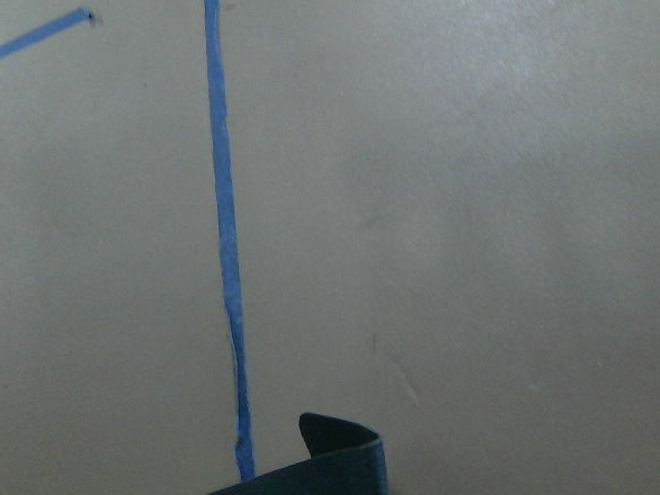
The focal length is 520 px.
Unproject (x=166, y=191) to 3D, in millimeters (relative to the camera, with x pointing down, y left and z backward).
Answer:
(-29, 86, -274)

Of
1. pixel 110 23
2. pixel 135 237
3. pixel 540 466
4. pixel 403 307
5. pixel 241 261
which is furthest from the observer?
pixel 110 23

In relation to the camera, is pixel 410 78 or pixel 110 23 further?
pixel 110 23

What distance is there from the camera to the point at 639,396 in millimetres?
182

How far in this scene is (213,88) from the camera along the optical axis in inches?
10.79

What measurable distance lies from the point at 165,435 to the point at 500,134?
20.5 centimetres

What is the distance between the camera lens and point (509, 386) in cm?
19.8

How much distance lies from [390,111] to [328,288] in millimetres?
84

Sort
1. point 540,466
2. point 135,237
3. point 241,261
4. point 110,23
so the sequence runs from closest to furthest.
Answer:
point 540,466 → point 241,261 → point 135,237 → point 110,23

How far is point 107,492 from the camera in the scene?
25.6 cm

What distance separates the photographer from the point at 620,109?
20.1 centimetres

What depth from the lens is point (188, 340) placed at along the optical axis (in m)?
0.25

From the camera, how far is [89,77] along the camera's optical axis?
309mm

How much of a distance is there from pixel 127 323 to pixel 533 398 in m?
0.20

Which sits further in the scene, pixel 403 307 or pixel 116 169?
pixel 116 169

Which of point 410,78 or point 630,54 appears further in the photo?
point 410,78

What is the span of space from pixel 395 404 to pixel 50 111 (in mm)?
265

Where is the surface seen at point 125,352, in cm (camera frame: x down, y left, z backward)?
(5.4, 10.4, -26.6)

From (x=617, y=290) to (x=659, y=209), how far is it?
34 millimetres

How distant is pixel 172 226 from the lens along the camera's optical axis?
26.8cm

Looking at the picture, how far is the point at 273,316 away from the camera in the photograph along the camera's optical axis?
23.9 cm

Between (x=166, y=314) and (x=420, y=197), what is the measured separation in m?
0.14

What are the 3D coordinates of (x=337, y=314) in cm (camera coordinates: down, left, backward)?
(2.9, -0.3, -22.8)
